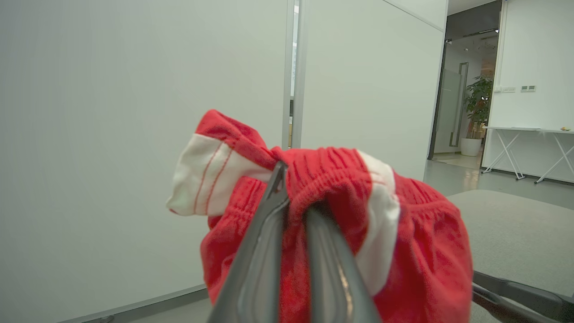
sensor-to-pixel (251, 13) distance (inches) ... 28
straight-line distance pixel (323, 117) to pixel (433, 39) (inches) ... 34
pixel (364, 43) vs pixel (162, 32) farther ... pixel (364, 43)
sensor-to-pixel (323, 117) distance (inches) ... 36
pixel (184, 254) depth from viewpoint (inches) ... 28
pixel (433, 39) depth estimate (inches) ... 47
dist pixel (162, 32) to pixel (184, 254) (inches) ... 27
